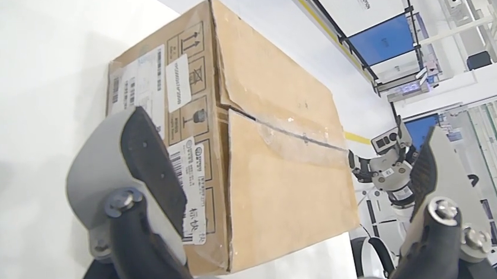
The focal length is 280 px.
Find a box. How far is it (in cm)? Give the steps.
Location: (249, 129)
Edges: (175, 19), (296, 249)
Size in the image = sqrt((296 - 175)^2 + (249 - 19)^2) = 260 px
Physical size: about 25.5 cm
Depth = focal length * physical size / size in the image = 280 * 25.5 / 260 = 27.5 cm
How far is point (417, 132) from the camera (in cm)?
691.1
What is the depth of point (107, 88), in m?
0.323
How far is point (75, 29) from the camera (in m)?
0.308
